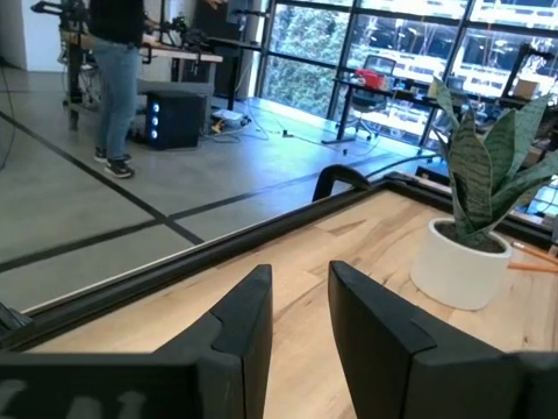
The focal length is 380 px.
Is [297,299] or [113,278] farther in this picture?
[297,299]

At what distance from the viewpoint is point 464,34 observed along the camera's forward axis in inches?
159.80

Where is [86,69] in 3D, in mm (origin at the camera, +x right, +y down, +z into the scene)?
(-1804, -1311, 3449)

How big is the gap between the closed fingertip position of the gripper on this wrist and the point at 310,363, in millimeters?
243

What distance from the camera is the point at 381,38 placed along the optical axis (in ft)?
14.775

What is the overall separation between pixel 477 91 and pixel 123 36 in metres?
3.537

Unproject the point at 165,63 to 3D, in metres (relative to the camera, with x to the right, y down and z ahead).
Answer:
(-1.151, -1.475, 3.774)

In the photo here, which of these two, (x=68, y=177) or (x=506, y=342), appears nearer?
(x=506, y=342)

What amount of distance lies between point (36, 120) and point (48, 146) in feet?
2.668

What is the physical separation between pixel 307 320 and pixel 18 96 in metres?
5.280

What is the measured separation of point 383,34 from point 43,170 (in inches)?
152.63

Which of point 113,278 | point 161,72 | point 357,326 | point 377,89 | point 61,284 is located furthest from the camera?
point 377,89

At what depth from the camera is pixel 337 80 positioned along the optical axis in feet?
15.817

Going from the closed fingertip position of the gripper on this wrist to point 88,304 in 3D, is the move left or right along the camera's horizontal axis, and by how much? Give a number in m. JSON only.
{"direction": "left", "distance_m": 0.169}

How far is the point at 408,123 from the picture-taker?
4729 millimetres

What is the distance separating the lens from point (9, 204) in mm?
2167

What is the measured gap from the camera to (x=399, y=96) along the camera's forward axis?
439.1cm

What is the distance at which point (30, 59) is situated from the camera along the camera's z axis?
4949 mm

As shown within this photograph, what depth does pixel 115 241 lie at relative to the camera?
2011 mm

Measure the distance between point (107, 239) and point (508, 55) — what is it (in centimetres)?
412.1

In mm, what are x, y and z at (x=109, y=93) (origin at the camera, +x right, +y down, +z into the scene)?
(-1234, -841, 2692)

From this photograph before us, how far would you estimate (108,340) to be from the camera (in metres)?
0.302

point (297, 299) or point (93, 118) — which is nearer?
point (297, 299)

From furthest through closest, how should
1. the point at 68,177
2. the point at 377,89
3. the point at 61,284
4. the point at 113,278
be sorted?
the point at 377,89 > the point at 68,177 > the point at 61,284 > the point at 113,278

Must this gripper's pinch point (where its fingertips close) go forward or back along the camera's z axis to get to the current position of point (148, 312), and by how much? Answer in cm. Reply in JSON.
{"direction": "forward", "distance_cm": 23.1}

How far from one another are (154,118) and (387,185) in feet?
10.163

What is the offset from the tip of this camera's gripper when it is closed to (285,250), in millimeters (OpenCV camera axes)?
(2, 34, 386)
